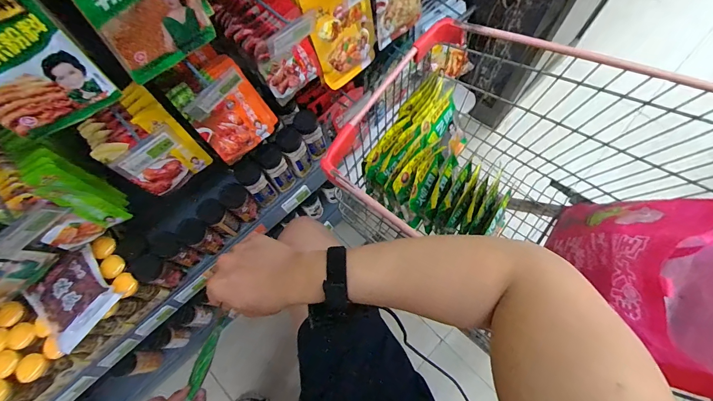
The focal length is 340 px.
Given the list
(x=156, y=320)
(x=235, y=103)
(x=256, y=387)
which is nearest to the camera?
(x=235, y=103)

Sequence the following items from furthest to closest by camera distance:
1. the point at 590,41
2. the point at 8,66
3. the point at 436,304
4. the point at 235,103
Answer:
the point at 590,41
the point at 235,103
the point at 8,66
the point at 436,304

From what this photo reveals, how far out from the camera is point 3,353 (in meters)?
0.62

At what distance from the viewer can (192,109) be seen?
50.1 cm

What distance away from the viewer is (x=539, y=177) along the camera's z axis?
761 millimetres

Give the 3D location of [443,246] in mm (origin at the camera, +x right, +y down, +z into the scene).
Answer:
(87, 46, 338)

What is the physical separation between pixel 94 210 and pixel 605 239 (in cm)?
85.2

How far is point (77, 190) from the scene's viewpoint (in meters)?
0.54

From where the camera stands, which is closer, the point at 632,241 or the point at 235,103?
the point at 632,241

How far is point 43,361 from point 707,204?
110.7 centimetres

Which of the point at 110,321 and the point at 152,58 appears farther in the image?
the point at 110,321

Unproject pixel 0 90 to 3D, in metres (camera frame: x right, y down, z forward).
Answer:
(-0.404, -0.125, 0.383)

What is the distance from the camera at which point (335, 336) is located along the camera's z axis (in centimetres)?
60.0

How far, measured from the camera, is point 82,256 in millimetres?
643

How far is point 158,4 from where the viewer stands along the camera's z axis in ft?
1.43

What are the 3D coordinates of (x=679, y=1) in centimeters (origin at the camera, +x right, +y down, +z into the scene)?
(141.4, -87.3, 147.7)

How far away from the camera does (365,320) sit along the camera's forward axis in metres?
0.60

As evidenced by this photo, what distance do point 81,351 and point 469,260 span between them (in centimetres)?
77.2

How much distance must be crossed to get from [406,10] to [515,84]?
18.64 inches

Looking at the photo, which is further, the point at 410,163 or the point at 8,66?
the point at 410,163

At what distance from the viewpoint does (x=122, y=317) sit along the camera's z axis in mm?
685

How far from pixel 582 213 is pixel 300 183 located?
605mm

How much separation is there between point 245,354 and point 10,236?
2.554 feet
